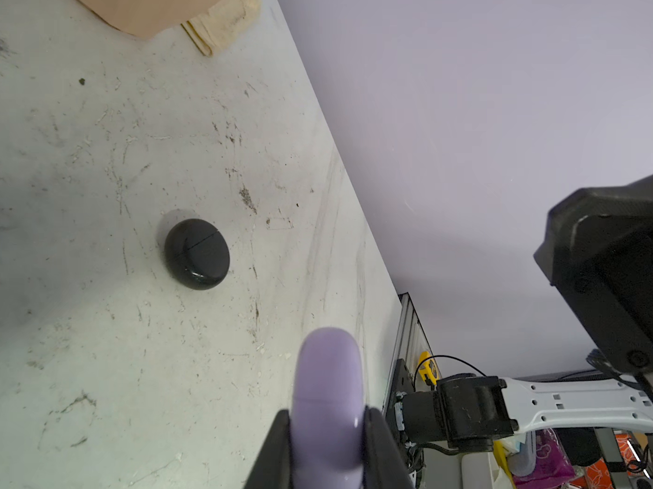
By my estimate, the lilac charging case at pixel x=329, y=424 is 0.079 m from the camera.
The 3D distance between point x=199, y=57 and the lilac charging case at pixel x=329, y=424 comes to 0.354 m.
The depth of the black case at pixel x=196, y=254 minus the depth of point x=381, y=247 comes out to -0.522 m.
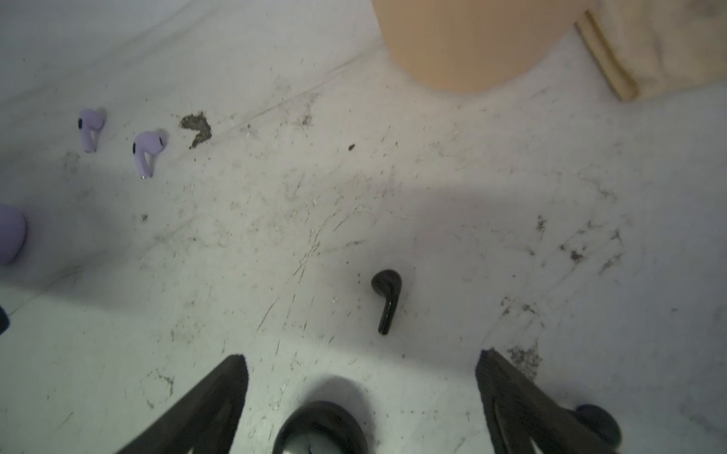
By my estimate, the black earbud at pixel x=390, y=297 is 0.135 m from the camera.
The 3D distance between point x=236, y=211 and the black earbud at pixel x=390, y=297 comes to 0.117 m.
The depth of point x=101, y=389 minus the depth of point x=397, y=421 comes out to 0.036 m.
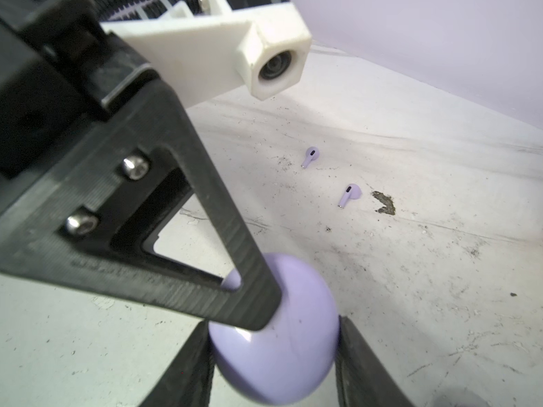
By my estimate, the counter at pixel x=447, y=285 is 0.205 m from the camera.
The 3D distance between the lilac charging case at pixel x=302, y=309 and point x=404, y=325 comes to 0.151 m.
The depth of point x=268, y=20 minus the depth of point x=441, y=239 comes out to -0.131 m.
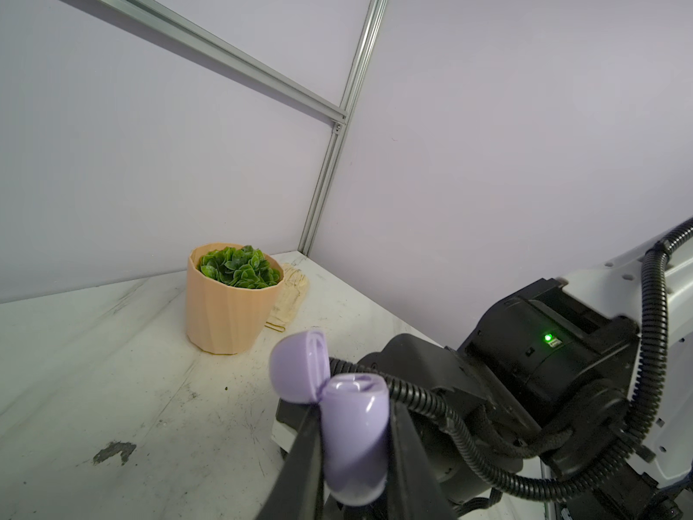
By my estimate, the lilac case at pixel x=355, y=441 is 0.080 m from the camera.
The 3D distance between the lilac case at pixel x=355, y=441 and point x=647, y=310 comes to 0.183 m.
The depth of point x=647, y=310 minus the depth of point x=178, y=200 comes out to -0.404 m.
